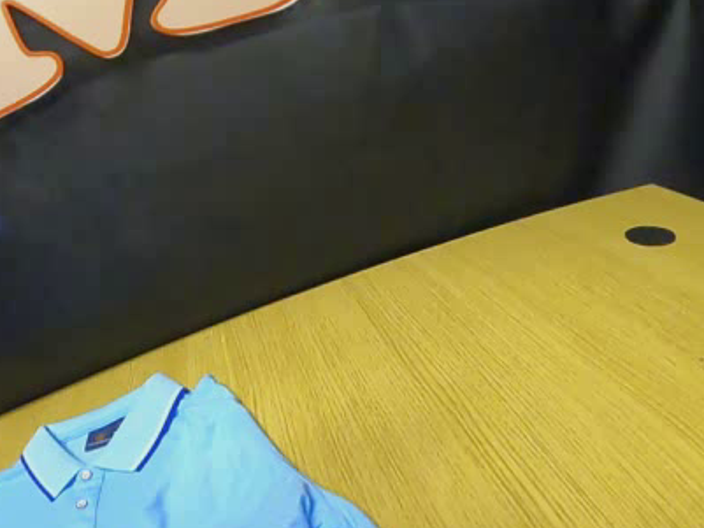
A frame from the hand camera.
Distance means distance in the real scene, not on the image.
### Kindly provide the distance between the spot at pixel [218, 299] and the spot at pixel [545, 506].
Approximately 0.414 m

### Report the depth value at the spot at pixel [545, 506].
Approximately 0.258 m

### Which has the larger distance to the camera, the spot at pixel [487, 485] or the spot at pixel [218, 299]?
The spot at pixel [218, 299]

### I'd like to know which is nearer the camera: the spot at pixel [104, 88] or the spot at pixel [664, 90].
The spot at pixel [104, 88]

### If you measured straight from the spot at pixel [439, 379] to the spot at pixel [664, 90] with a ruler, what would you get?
Approximately 0.632 m

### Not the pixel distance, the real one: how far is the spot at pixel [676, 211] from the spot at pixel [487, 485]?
Approximately 0.499 m

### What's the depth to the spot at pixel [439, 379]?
Approximately 0.393 m

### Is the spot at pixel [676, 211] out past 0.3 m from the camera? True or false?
True

